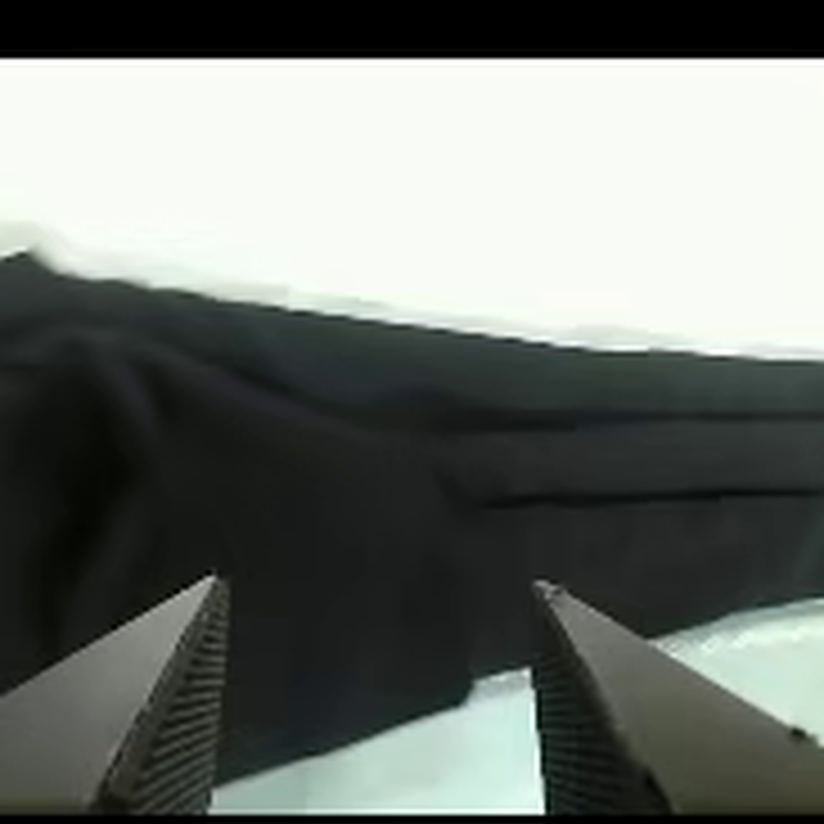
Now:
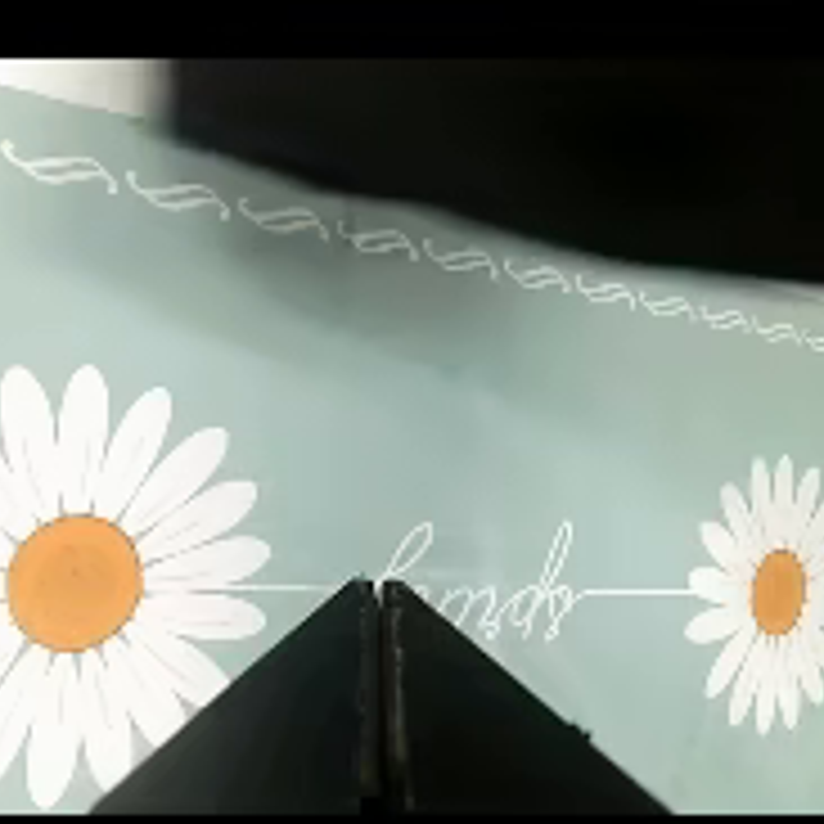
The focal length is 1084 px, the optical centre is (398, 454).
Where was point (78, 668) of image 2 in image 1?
out of view
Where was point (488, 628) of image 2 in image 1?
out of view
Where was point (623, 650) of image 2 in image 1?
out of view
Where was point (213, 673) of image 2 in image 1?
out of view
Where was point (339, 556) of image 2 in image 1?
out of view
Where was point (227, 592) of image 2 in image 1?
out of view
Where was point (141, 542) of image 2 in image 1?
out of view
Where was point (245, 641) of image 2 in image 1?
out of view
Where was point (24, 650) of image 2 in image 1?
out of view
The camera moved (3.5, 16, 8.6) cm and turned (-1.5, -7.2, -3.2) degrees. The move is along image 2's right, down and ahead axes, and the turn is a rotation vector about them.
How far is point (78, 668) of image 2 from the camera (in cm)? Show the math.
Match in image 1: out of view, so can't triangulate
Depth ≈ 30.4 cm
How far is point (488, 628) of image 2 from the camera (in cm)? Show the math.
Match in image 1: out of view, so can't triangulate
Depth ≈ 38.7 cm
